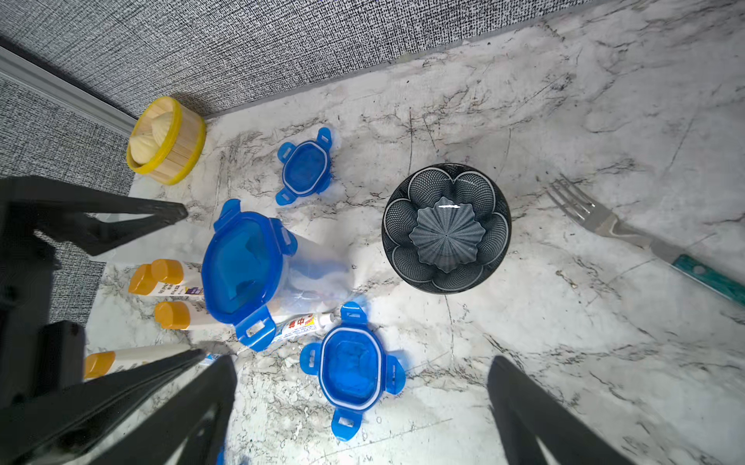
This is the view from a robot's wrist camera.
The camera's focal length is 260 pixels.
left or right of the jaws: the blue lid at pixel (x=306, y=171) Hmm, left.
Left/right offset of the small white bottle at pixel (x=125, y=359) with respect to the end effector? Just about 31.3 centimeters to the left.
